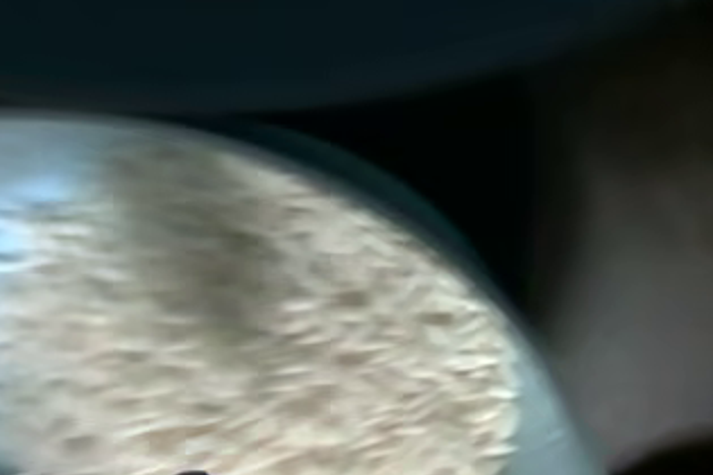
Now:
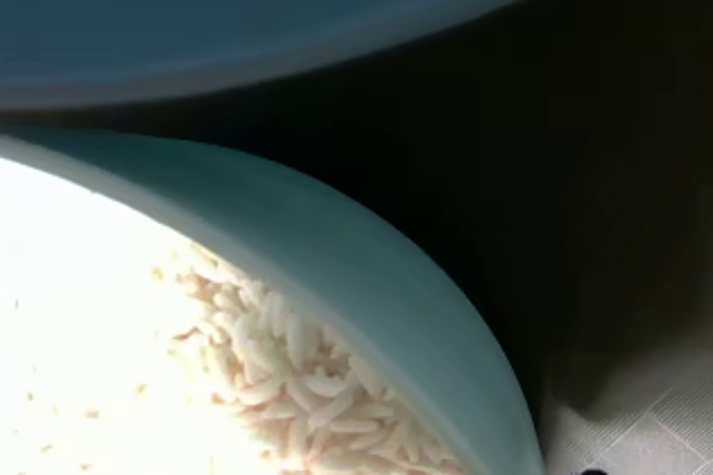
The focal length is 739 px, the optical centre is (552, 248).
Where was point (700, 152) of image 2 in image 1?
[638, 127]
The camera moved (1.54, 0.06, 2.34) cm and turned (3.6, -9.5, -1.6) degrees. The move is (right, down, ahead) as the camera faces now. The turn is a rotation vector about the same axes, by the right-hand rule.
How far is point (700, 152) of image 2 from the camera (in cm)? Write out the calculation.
Same point in image 1: (638, 127)
Lens distortion: small
Corrected for the turn = (638, 127) rotated by (-3.6, 9.5, 1.6) degrees = (767, 175)
Shift in x = 767 - 700 = 67 px
Pixels from centre = 767 - 552 = 215 px
Depth = (focal length · move right - pixels from centre · move ahead) / shift = (739 · 1.54 - 215 · 2.34) / 67 = (1138.06 - 503.1) / 67 = 634.96 / 67 = 9.5 cm
